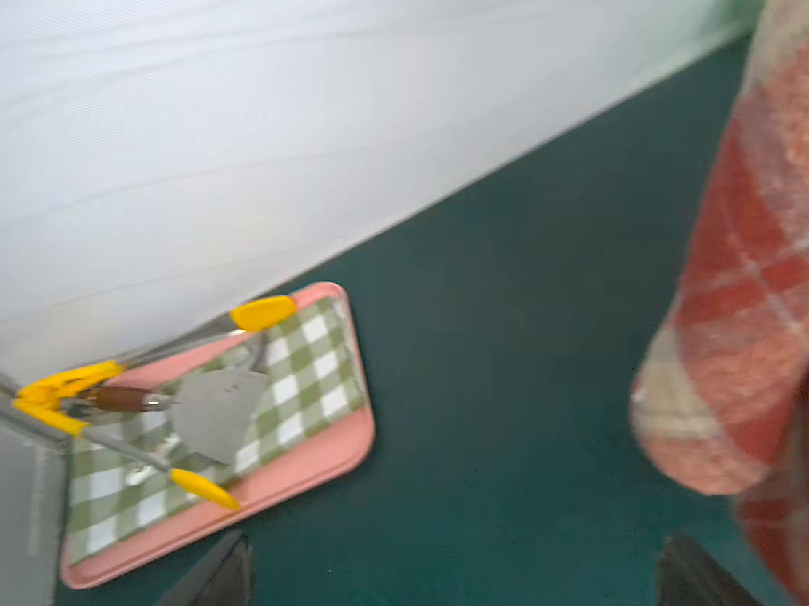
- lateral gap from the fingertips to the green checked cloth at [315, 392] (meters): left: 0.14
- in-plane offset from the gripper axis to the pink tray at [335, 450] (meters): left: 0.11; down: 0.24
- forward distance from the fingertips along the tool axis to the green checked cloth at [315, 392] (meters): 0.33
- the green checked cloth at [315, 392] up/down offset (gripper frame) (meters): down: 0.21
